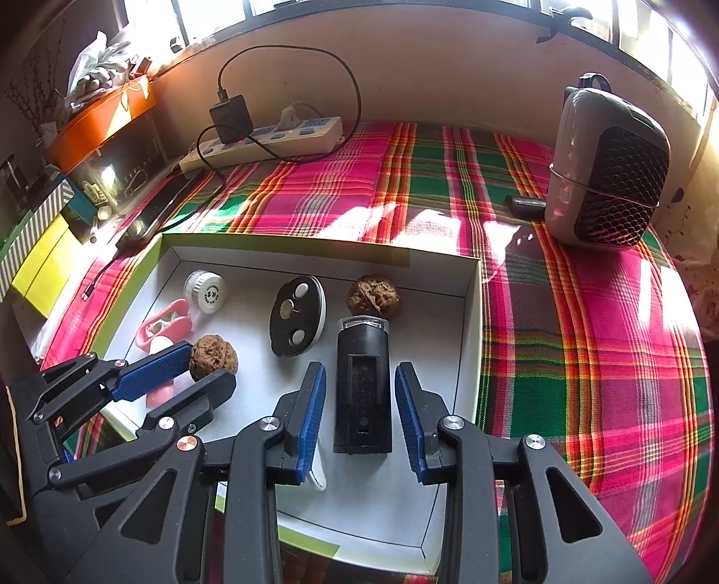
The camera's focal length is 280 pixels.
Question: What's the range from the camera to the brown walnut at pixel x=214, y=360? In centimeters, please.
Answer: The depth is 12.9 centimeters.

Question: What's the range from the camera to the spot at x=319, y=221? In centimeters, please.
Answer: The depth is 21.7 centimeters.

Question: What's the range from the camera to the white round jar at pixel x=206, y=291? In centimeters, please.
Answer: The depth is 16.0 centimeters.

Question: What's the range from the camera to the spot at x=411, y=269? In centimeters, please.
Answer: The depth is 15.1 centimeters.

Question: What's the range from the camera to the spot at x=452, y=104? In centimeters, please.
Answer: The depth is 30.4 centimeters.

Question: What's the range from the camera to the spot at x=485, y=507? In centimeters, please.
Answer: The depth is 4.4 centimeters.

